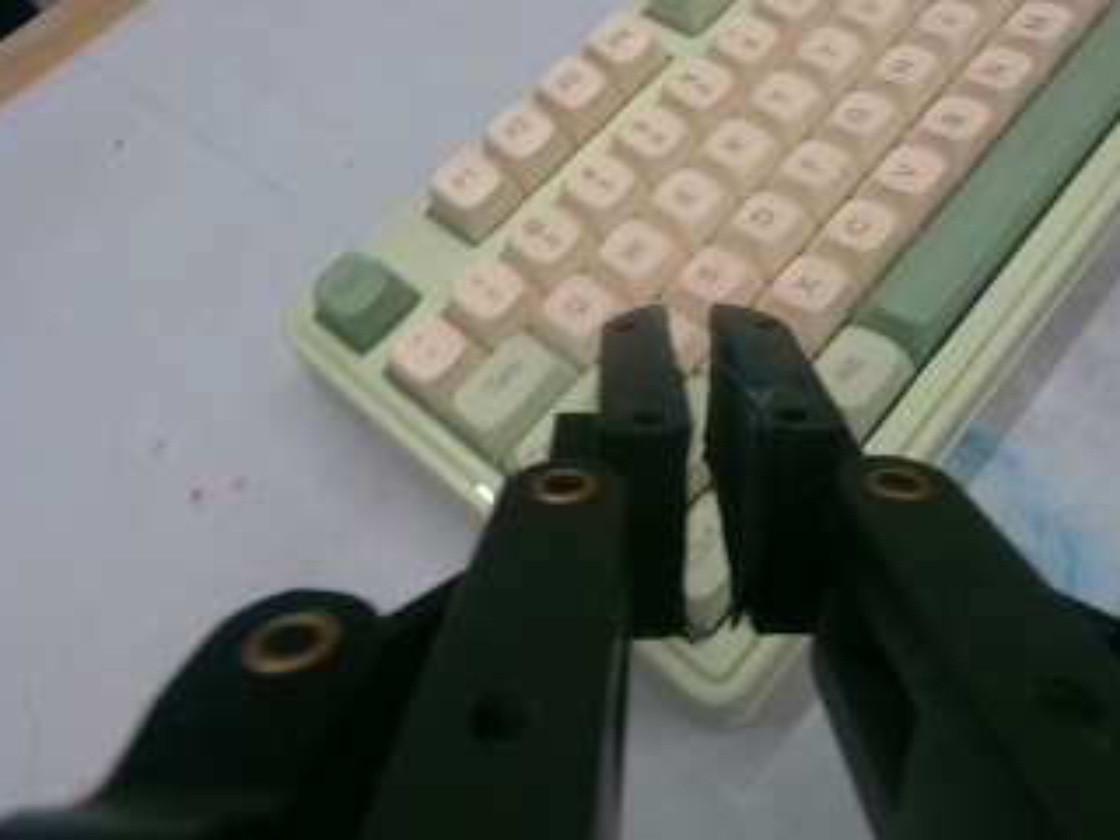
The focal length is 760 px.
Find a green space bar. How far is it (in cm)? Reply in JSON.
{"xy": [922, 295], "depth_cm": 15.7}
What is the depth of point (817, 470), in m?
0.084
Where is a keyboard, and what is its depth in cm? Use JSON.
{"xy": [862, 166], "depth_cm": 17.8}
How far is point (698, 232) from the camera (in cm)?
17.5
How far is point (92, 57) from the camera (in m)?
0.315
